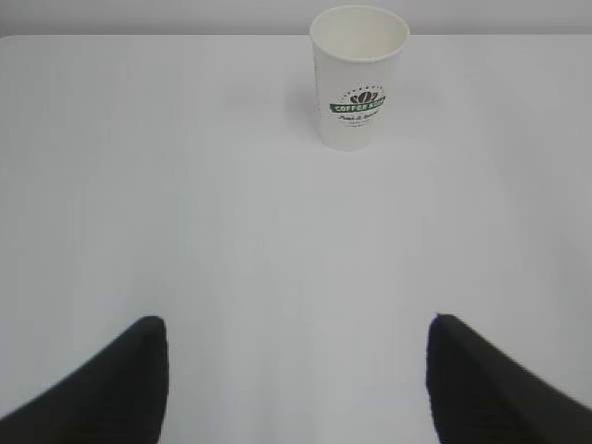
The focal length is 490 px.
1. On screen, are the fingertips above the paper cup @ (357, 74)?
no
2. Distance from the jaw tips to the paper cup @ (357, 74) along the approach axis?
about 35.4cm
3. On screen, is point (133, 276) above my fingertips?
yes
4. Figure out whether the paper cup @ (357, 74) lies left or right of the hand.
right
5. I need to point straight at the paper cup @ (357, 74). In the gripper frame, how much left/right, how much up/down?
5.6cm to the right / 4.0cm up
